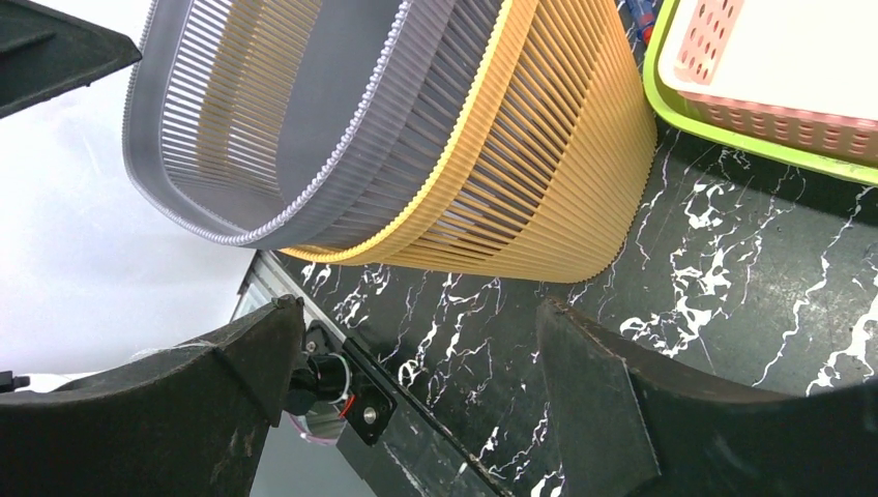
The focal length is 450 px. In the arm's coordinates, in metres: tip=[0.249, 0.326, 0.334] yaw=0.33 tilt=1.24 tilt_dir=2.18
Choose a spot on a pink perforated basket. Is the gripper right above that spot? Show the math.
Pink perforated basket: at (741, 98)
Spot straight below the gripper: (653, 346)
Gap right in the picture ≈ 0.098 m
Gap up in the picture ≈ 0.139 m
Picture right, in the arm's axes = (cos(yaw), sin(yaw)) = (cos(0.33), sin(0.33)) = (0.946, 0.324)
Picture up, in the arm's axes = (-sin(yaw), cos(yaw)) = (-0.324, 0.946)
Move = gap right × picture right + gap up × picture up = 0.098 × (0.946, 0.324) + 0.139 × (-0.324, 0.946) = (0.048, 0.163) m
Target = tip + move = (0.249, 0.326) + (0.048, 0.163) = (0.297, 0.489) m
Distance to move = √(0.048² + 0.163²) = 0.170 m
Lined up (within 0.02 m)? 0.170 ≥ 0.02, so no
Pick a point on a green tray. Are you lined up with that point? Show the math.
Green tray: at (672, 108)
Spot straight below the gripper: (653, 346)
Gap right in the picture ≈ 0.055 m
Gap up in the picture ≈ 0.170 m
Picture right, in the arm's axes = (cos(yaw), sin(yaw)) = (cos(0.33), sin(0.33)) = (0.946, 0.324)
Picture up, in the arm's axes = (-sin(yaw), cos(yaw)) = (-0.324, 0.946)
Move = gap right × picture right + gap up × picture up = 0.055 × (0.946, 0.324) + 0.170 × (-0.324, 0.946) = (-0.003, 0.179) m
Target = tip + move = (0.249, 0.326) + (-0.003, 0.179) = (0.246, 0.505) m
Distance to move = √((-0.003)² + 0.179²) = 0.179 m
Lined up (within 0.02 m)? 0.179 ≥ 0.02, so no
